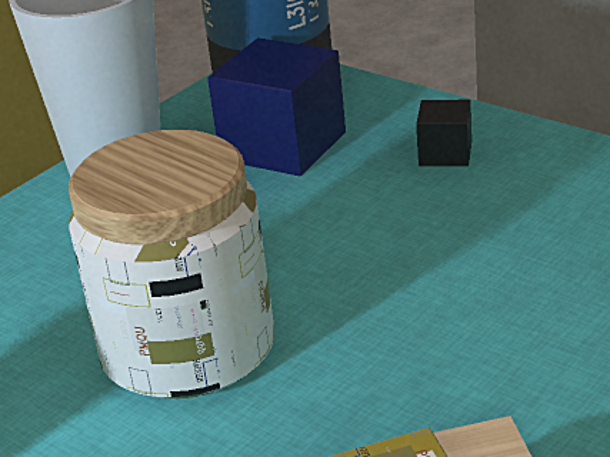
1. I want to know how far the point at <463, 406> is from the point at <143, 292>.
(a) 0.075 meters (b) 0.145 meters (c) 0.038 meters
b
2. Find the distance between the jar @ <172, 263> and the cube @ <445, 133>.
(a) 0.508 meters (b) 1.101 meters (c) 0.235 meters (d) 0.108 meters
c
3. I wonder if the point at <139, 206> is further away from the camera than the cube @ <445, 133>.
(a) Yes (b) No
b
4. How much more depth does the point at <336, 84> have than the point at <463, 406>?
(a) 0.091 meters (b) 0.194 meters
b
5. Where along the depth axis is the point at <513, 229>, counting from the camera?
(a) 1.968 meters (b) 0.703 meters (c) 1.396 meters (d) 0.991 meters
b
6. How far does the camera sit from the jar @ <172, 263>?
(a) 0.568 meters (b) 0.274 meters (c) 1.177 meters (d) 2.440 meters
a
7. How far from the camera would you say the point at <143, 292> is?
(a) 0.576 meters (b) 0.364 meters
a
8. Depth reading at the point at <33, 330>?
(a) 1.185 meters (b) 0.377 meters (c) 0.669 meters (d) 0.213 meters
c
